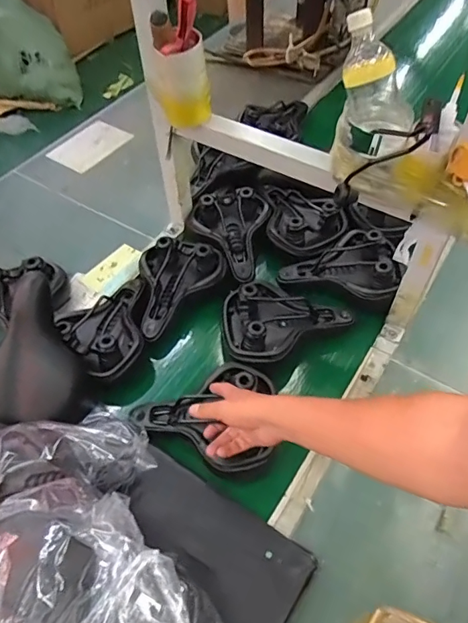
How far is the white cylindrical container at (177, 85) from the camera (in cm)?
83.3
